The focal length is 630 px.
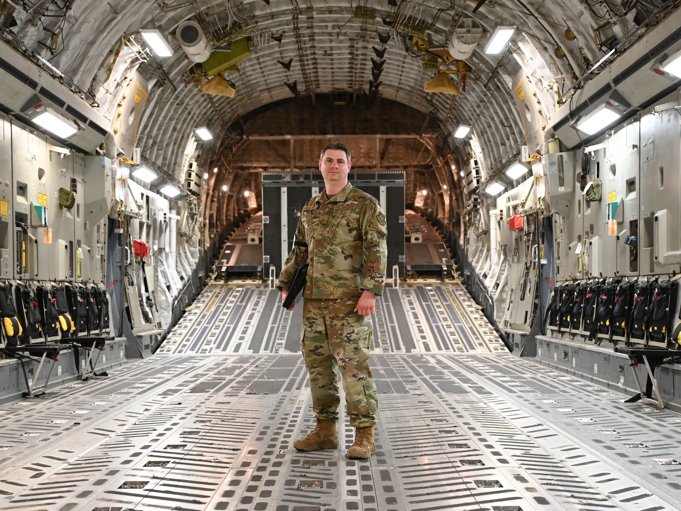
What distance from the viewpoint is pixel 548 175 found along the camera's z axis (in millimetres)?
10368

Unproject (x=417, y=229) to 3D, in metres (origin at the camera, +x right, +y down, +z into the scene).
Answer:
(2.37, -0.79, 19.51)

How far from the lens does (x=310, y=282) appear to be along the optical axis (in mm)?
4627

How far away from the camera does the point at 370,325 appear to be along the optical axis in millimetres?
4526

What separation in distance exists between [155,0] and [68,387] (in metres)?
5.89

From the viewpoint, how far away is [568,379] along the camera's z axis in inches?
343

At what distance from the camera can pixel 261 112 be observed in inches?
771

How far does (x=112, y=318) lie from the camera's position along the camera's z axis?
10776 millimetres

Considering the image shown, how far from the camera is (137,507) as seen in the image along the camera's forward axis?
3.35 meters

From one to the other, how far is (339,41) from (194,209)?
581 cm

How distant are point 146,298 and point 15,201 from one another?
5129 millimetres

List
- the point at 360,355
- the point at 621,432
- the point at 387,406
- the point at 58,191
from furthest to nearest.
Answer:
the point at 58,191 > the point at 387,406 > the point at 621,432 > the point at 360,355

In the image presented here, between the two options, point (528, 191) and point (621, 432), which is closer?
point (621, 432)

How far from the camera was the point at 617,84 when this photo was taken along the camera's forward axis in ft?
25.3

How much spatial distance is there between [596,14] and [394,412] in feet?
18.6

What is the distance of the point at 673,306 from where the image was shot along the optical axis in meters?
6.64

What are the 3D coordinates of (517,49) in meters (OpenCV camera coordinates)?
(2.97, -3.46, 10.65)

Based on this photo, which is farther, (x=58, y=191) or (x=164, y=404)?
(x=58, y=191)

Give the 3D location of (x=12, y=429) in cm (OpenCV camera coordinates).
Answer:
(-287, 152, 552)

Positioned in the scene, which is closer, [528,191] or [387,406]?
[387,406]

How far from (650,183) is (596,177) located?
1880 mm

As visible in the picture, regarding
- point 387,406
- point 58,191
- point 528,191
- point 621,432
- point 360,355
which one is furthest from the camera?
point 528,191

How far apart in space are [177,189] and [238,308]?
3223 mm
